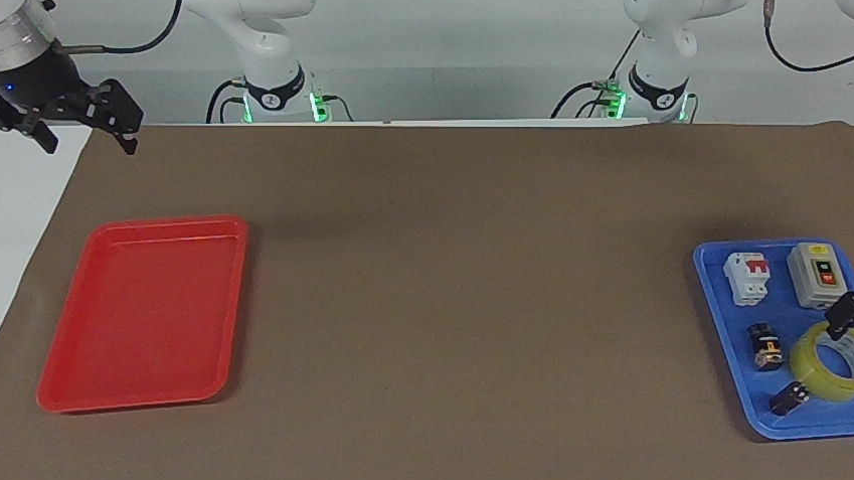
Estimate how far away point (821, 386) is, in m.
0.904
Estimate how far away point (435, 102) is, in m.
2.008
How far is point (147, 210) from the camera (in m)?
1.107
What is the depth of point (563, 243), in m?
1.082
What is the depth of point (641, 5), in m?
1.115
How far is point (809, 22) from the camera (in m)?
1.815
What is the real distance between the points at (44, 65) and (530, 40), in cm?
143.8
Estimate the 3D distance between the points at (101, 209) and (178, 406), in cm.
44.1
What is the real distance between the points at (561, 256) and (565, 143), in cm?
27.4
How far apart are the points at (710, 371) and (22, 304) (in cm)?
108.8
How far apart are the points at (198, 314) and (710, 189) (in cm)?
92.3
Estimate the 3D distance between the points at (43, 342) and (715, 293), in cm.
104.9
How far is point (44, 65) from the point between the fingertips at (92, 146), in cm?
15.6
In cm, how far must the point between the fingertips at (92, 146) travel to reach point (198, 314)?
33.9
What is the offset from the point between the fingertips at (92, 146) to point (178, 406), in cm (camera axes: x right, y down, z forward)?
2.8, 34.7, 15.6
